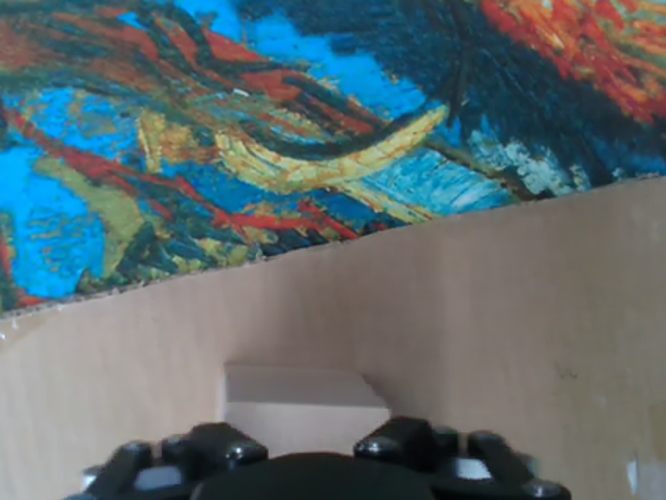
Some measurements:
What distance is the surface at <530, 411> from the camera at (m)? about 0.329 m
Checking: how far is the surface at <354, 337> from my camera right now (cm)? about 31.2 cm
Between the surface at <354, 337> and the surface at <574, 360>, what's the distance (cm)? about 10.5 cm
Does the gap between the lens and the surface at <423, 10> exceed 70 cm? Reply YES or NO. NO
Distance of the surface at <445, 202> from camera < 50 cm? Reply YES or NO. YES
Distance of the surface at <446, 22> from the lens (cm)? about 31.6 cm
